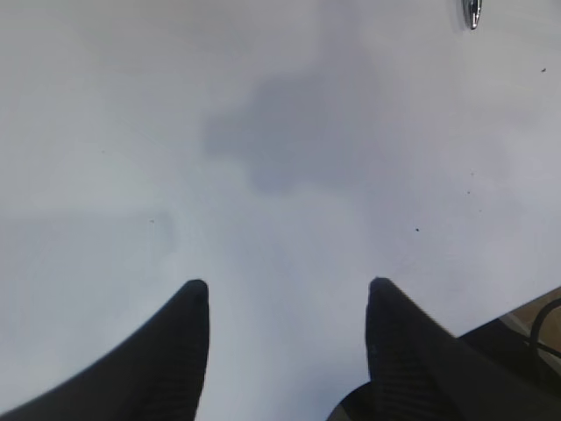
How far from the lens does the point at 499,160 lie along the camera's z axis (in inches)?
10.67

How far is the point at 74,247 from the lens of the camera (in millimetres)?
239

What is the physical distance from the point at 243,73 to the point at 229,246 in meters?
0.101

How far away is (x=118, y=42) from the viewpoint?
0.808ft

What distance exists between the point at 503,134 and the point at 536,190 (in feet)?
0.134

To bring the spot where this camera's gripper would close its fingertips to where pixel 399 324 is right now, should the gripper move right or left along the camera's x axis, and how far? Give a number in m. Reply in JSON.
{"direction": "right", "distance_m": 0.023}

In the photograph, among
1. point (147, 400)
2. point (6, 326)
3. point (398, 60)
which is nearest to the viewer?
point (147, 400)

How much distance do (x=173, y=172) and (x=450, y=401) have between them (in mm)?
206

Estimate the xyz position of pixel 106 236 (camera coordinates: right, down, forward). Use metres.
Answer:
(-0.097, 0.022, 0.241)

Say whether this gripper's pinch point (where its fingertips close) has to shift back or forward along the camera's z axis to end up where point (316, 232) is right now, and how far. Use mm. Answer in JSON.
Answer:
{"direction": "forward", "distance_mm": 135}

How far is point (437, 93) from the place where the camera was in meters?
0.268

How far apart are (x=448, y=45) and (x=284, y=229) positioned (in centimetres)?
15.3

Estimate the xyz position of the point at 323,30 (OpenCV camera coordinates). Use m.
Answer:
(0.026, -0.100, 0.261)

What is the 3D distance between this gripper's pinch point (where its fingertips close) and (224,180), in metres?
0.140

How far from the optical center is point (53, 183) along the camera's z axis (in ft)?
0.784

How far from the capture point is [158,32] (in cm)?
24.9

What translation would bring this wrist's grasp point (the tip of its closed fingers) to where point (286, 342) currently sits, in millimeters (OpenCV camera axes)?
(1, 53, 130)

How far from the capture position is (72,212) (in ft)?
0.786

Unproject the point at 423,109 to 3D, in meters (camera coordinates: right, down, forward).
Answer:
(0.088, -0.053, 0.266)

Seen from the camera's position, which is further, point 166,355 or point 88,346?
point 88,346

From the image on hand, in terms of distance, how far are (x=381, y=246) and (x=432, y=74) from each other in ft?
0.365

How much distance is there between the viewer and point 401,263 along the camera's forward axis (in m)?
0.261

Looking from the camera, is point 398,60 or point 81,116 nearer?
point 81,116

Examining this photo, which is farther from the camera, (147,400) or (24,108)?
(24,108)

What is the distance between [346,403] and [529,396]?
0.208 metres

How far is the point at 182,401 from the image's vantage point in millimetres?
94

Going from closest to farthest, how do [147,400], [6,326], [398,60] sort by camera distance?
[147,400] < [6,326] < [398,60]
